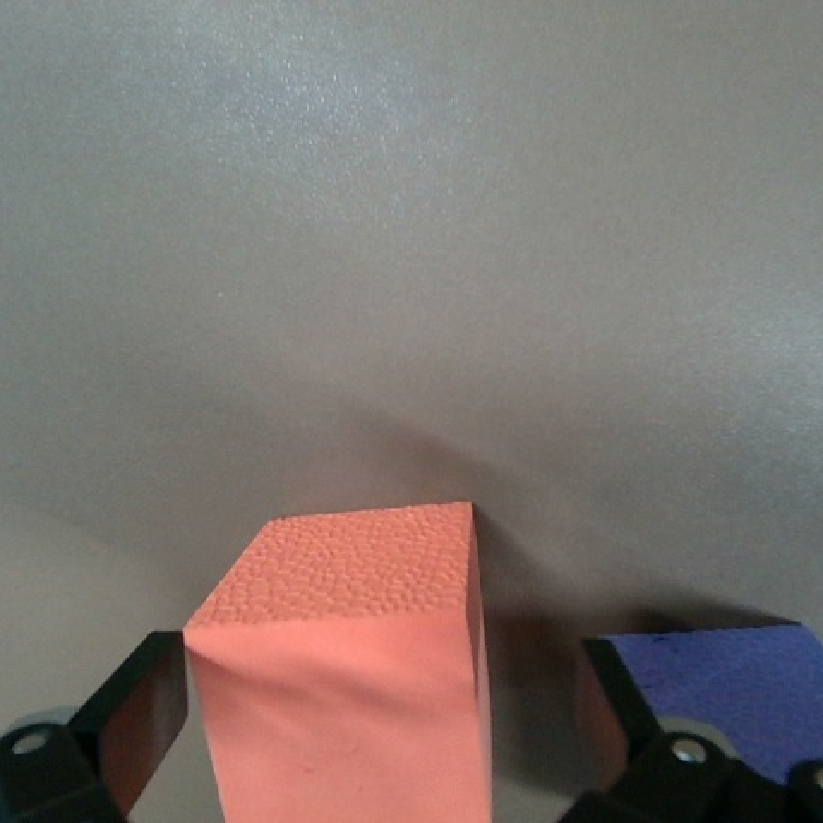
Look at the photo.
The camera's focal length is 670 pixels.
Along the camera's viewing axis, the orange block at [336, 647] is 13 cm out.
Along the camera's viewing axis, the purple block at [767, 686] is 17 cm out.
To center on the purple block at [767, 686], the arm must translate right.
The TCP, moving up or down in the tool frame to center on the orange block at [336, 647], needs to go 2 cm up.
